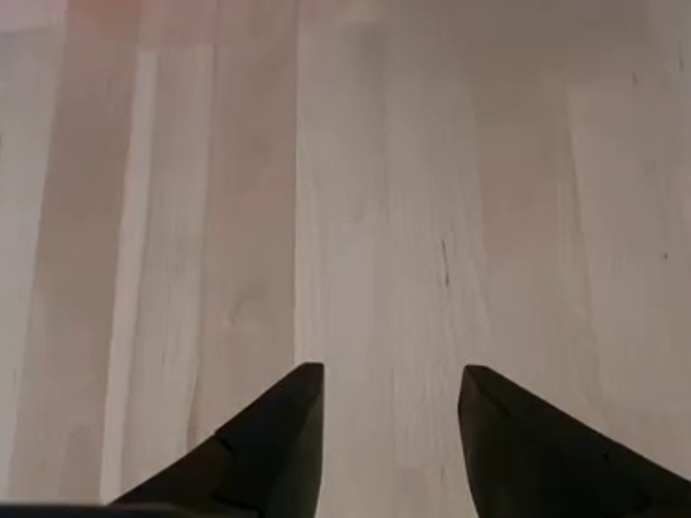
Of pixel x=528, y=243 and pixel x=76, y=101, the camera is closer to pixel x=528, y=243.
As the crow flies, pixel x=114, y=318 to pixel x=333, y=225 is 12.2 centimetres.
Of the pair pixel x=293, y=10 and pixel x=114, y=318, the one farther out is pixel x=293, y=10.
